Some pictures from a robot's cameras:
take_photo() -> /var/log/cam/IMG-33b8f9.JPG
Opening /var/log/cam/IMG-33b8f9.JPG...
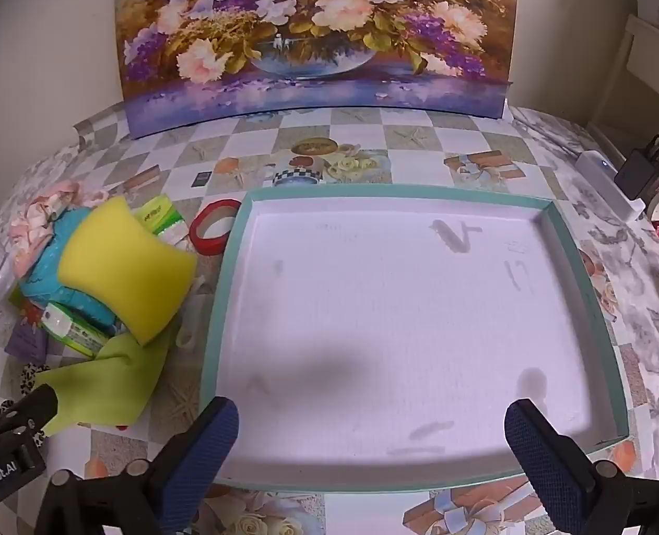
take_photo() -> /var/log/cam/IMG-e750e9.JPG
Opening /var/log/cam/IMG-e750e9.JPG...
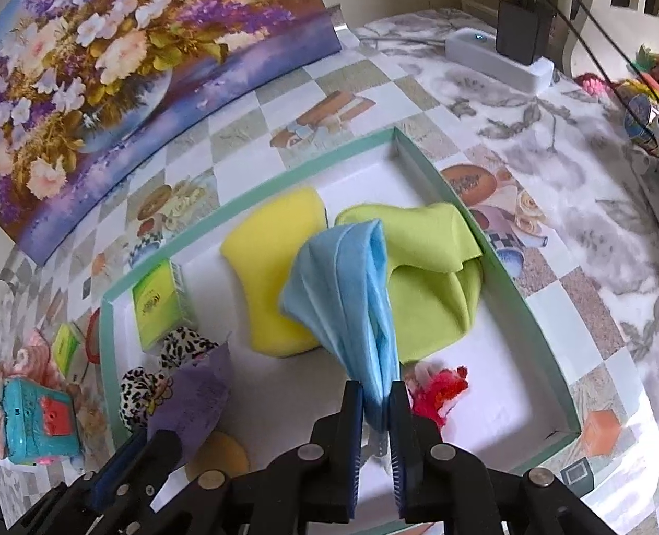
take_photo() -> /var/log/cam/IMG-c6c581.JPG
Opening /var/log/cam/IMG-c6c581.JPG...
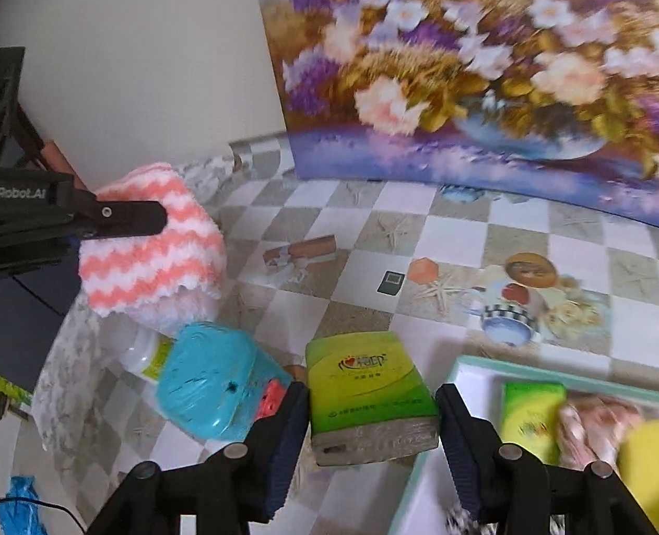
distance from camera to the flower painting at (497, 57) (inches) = 9.4
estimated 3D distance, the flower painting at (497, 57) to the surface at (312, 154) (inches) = 10.6
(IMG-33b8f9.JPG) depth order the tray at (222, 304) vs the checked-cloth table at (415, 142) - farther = checked-cloth table
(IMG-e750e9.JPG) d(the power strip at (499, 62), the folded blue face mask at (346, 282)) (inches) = 11.5
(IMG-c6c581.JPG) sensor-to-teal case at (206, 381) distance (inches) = 7.8
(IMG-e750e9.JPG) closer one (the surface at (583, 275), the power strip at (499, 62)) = surface at (583, 275)
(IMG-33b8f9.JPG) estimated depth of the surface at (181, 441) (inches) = 2.9
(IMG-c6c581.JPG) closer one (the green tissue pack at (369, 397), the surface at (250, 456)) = surface at (250, 456)
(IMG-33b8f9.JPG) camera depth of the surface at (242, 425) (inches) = 7.5
